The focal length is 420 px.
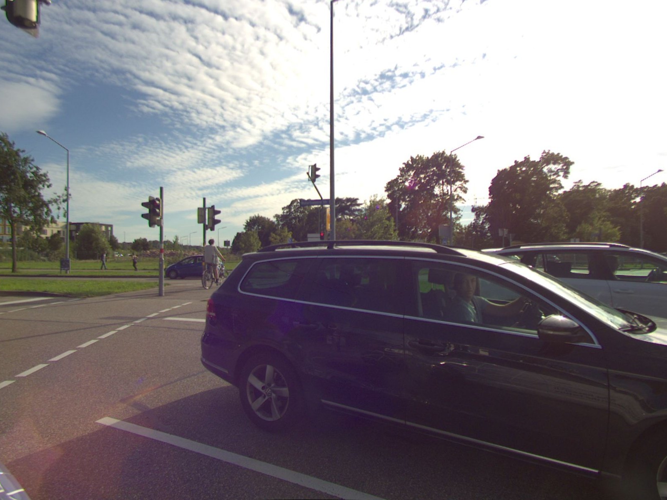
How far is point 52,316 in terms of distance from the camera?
9.53 meters

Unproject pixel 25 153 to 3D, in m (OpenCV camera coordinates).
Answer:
(-24.55, -7.47, 31.85)

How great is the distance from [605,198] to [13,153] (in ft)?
296

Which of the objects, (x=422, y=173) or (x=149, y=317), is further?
(x=422, y=173)

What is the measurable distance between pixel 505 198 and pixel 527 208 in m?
4.53

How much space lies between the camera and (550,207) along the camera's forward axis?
184 feet

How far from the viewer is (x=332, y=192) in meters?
13.8

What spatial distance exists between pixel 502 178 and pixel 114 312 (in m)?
63.8

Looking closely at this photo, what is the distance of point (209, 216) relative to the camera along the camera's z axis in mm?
16186

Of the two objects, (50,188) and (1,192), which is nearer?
(1,192)

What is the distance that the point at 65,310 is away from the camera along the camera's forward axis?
10.5 metres

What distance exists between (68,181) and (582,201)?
7835 centimetres

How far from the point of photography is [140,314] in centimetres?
958

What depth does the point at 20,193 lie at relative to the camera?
100ft

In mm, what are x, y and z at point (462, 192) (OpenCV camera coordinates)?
(24036, -10513, 79184)

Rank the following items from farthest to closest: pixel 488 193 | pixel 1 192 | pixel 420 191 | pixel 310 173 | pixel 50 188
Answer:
pixel 420 191 > pixel 488 193 > pixel 50 188 > pixel 1 192 > pixel 310 173

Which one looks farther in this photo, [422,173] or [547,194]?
[422,173]

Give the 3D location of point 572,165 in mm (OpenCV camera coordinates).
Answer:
(32482, -11233, 58413)

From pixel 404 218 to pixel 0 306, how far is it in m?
69.3

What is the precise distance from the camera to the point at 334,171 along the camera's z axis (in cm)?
1379

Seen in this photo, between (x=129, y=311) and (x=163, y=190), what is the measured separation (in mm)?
4703

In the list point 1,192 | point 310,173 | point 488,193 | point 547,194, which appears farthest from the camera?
point 488,193

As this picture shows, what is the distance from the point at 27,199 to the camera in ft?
100
